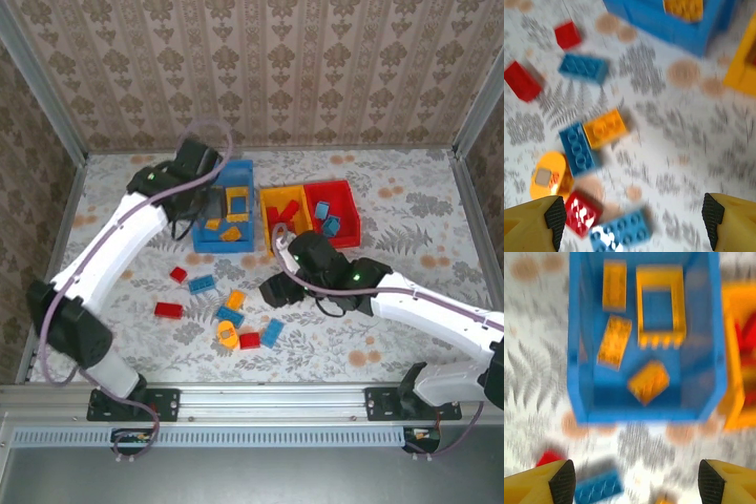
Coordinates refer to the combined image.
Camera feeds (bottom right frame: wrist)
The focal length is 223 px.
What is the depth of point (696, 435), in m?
0.321
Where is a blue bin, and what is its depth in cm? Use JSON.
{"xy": [648, 414], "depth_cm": 26.1}
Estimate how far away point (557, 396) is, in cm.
31.1
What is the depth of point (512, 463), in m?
0.298
